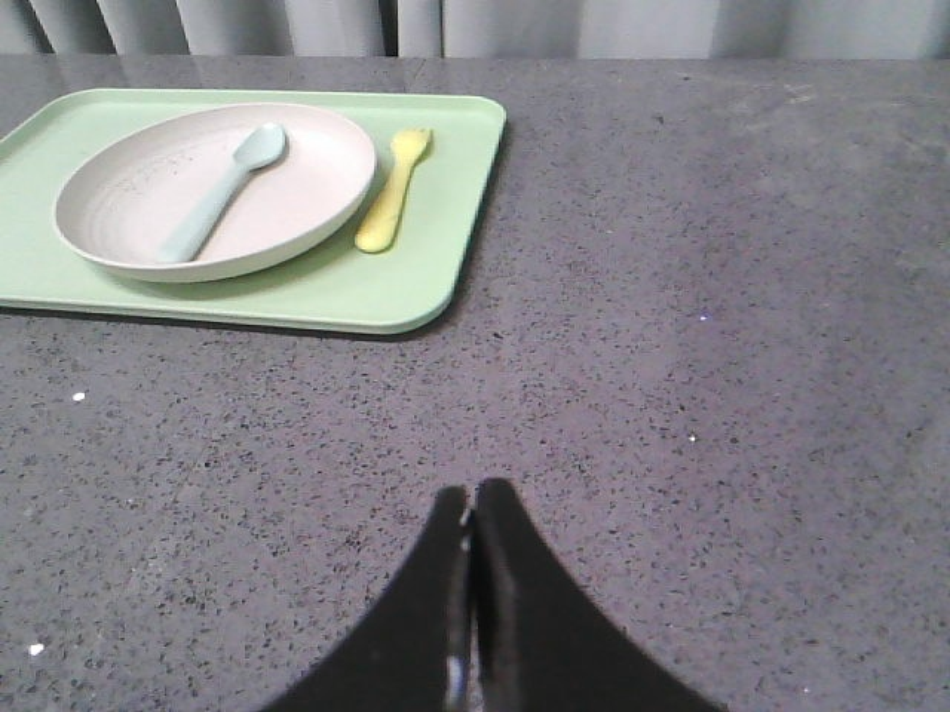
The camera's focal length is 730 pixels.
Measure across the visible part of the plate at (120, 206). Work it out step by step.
Real size ≈ 19.1 cm
Opposite edges: (57, 225), (375, 162)
Size in the image = √((375 − 57)² + (225 − 162)²) = 324 px
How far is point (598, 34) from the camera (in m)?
0.638
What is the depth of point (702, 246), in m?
0.425
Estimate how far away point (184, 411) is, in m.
0.354
